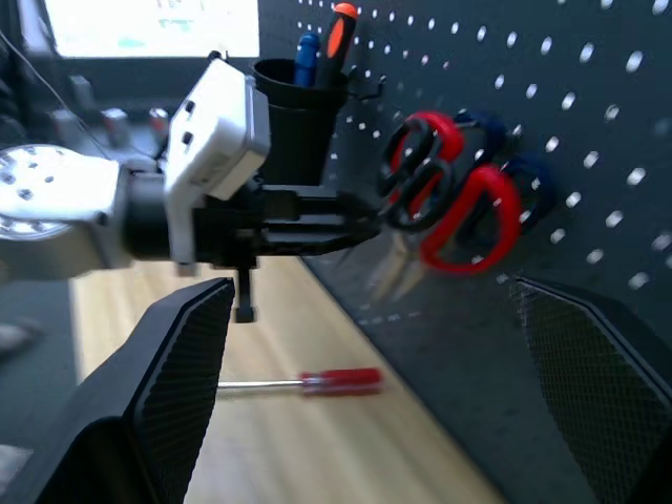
Judging by eye, point column 363, row 21 is 13.5 in from the camera.
The real-world distance between point column 634, row 429 and point column 645, row 230 is approximately 6.7 in.
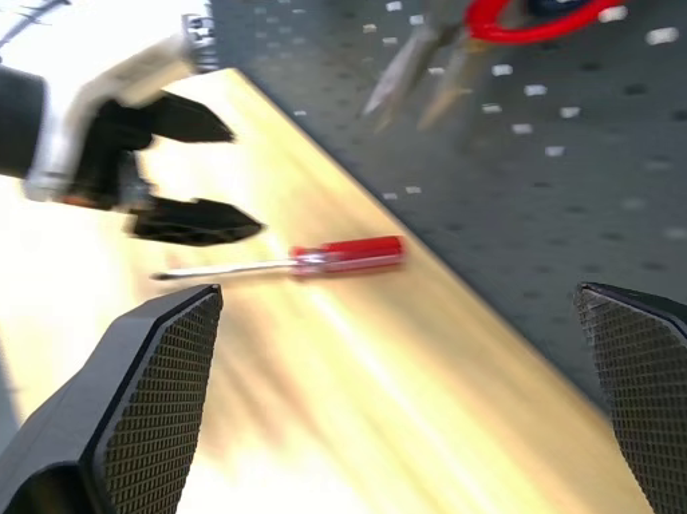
Judging by eye, point column 307, row 178 is 18.4 in from the camera.
The real-world distance between point column 307, row 178 and point column 533, row 463 is approximately 11.3 in.
